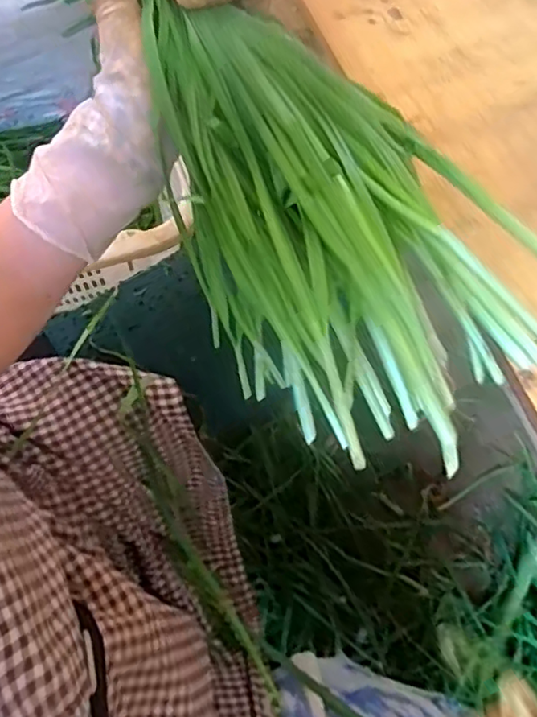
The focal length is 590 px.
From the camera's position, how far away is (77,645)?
30.8 cm

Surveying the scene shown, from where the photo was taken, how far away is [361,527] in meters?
0.908

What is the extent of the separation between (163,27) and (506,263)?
0.828 feet

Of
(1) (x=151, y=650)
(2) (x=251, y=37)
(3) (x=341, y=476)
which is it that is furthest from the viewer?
(3) (x=341, y=476)

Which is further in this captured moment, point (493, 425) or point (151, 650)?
point (493, 425)

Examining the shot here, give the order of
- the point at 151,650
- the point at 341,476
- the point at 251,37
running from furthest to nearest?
the point at 341,476
the point at 151,650
the point at 251,37

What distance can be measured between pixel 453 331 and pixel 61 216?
2.610 feet

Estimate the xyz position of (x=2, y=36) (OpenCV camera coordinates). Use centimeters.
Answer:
(-38.6, -46.7, 72.0)

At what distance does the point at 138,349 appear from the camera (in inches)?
18.81

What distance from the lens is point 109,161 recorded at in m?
0.284

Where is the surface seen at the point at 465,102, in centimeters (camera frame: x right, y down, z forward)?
(13.8, -18.6, 42.0)

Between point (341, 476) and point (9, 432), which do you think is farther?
point (341, 476)

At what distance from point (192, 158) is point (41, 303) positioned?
126 millimetres

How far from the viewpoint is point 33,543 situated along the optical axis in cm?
32.0

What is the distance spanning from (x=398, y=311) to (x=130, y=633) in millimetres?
287

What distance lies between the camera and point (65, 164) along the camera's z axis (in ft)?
0.941

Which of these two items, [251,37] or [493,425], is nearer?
[251,37]

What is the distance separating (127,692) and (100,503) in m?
0.120

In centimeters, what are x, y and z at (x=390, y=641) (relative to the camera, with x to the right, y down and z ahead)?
(13.5, 33.4, 90.2)

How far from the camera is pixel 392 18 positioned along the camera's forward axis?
1.413 feet

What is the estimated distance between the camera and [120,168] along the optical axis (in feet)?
0.940

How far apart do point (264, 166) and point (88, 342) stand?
26.4 centimetres

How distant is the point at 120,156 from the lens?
285 mm
